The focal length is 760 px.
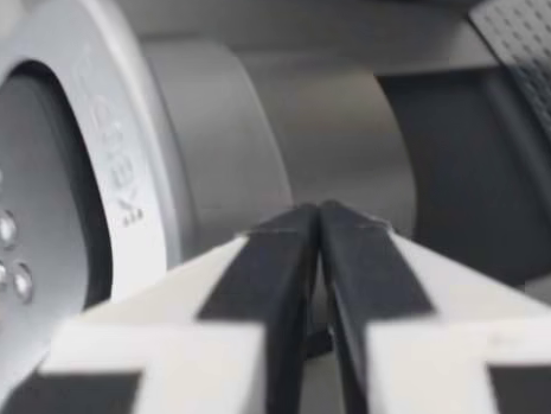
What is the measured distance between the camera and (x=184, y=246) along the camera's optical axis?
0.180 meters

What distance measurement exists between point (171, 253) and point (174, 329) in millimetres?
113

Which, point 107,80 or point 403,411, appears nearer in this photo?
point 403,411

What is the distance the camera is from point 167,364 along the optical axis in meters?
0.062

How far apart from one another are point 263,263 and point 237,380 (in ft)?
0.096

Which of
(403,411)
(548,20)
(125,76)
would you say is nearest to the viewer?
(403,411)

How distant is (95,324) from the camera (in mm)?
70

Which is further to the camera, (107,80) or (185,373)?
(107,80)

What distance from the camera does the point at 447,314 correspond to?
0.069 metres

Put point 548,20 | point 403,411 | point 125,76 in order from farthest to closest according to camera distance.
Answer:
point 548,20 > point 125,76 > point 403,411

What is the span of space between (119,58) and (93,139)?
2.2 centimetres

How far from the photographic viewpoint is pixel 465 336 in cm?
6.5

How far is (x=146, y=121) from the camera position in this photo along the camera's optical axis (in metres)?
0.185

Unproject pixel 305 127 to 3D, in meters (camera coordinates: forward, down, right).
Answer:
(0.218, -0.023, 0.009)

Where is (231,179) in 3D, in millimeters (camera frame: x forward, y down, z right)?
(193, -7, -11)

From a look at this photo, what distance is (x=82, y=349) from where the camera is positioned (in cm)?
6.5

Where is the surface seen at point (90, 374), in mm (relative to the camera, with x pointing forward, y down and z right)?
(62, 13, -15)

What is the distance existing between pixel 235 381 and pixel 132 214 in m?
0.132

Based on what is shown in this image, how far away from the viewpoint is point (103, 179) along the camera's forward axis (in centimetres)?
19.4

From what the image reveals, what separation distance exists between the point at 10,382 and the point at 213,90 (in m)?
0.103

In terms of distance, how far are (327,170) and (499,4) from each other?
204 mm

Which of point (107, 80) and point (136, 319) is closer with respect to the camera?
point (136, 319)

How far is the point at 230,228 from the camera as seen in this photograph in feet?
0.615
